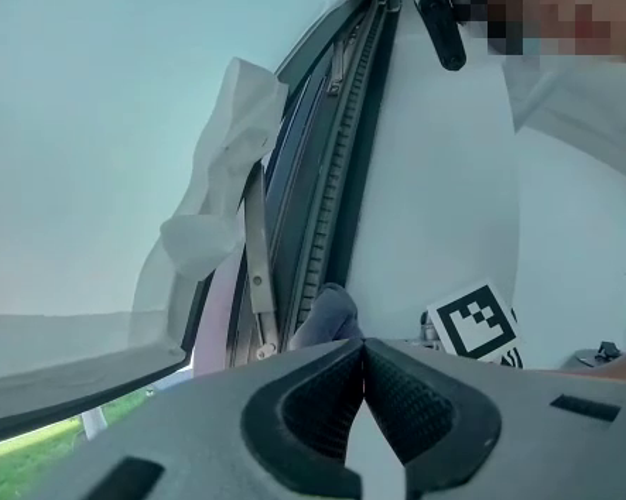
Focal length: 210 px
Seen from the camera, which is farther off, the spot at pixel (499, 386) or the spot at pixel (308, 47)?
spot at pixel (308, 47)
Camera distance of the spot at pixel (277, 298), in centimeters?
28.1
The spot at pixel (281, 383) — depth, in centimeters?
7.0
